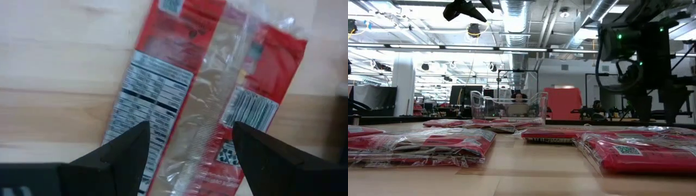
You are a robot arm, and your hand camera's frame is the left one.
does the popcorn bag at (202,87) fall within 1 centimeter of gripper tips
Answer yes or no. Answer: No
